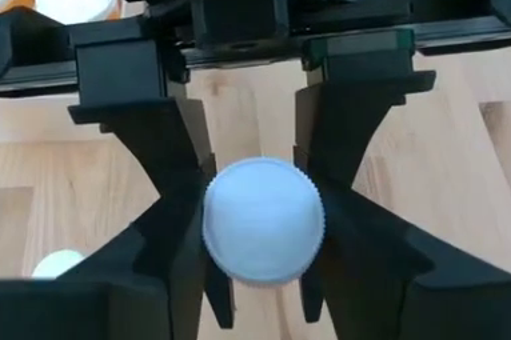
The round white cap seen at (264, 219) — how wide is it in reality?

2.3 cm

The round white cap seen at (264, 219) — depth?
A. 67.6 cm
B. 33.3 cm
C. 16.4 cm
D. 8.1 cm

D

